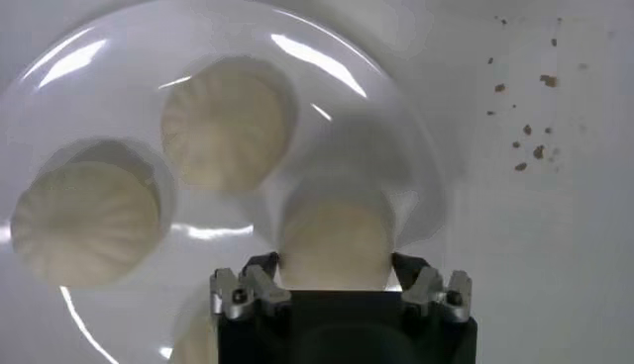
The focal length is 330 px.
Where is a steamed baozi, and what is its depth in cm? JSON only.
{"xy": [84, 222], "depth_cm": 18.4}
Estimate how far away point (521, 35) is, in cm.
24.8
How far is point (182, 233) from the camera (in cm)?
23.5
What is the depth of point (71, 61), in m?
0.202
